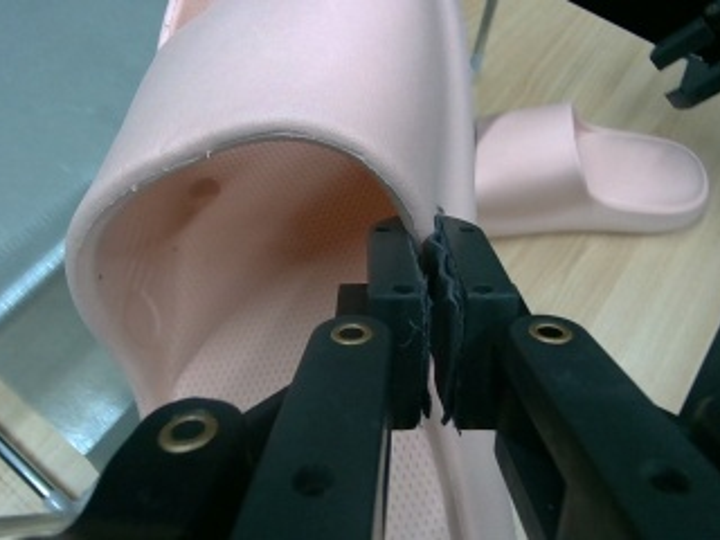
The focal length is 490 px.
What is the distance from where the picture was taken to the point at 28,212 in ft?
0.646

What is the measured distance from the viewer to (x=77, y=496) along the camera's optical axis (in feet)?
1.057

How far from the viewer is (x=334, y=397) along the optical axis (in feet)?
0.213

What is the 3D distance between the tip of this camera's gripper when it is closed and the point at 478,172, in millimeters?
270

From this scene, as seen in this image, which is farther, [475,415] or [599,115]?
[599,115]

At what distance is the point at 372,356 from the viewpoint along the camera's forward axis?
0.238 ft

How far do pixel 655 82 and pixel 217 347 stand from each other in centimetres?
49.5

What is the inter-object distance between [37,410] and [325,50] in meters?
0.345

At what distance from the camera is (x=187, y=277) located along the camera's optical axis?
18.4cm

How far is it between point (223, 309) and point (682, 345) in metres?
0.346

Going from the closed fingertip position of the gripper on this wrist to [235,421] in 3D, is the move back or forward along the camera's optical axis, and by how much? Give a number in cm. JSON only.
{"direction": "back", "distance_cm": 4.4}

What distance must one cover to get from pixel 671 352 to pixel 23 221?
40.9 centimetres

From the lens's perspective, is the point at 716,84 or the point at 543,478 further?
the point at 716,84

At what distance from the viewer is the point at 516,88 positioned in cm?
46.3

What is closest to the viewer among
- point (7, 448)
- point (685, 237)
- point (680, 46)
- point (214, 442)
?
point (214, 442)

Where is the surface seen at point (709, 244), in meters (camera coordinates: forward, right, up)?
(0.394, 0.296, 0.022)

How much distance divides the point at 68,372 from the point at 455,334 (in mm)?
354

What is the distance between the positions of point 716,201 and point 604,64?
0.575 ft

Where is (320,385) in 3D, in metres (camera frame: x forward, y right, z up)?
(0.067, -0.005, -0.016)

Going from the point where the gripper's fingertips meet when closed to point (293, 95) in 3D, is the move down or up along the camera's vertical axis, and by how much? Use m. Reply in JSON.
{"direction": "up", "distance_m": 0.032}

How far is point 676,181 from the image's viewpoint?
38.5cm

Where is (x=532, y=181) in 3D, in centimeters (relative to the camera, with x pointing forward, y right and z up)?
(34.8, 12.5, 6.5)

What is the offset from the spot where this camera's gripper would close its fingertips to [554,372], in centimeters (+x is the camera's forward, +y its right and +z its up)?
(-4.1, 1.6, -1.9)

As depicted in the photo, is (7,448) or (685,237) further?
(685,237)

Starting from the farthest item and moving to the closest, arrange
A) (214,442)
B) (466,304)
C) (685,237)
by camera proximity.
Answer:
(685,237) > (466,304) > (214,442)

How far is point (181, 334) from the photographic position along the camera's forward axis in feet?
0.601

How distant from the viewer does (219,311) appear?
19.2cm
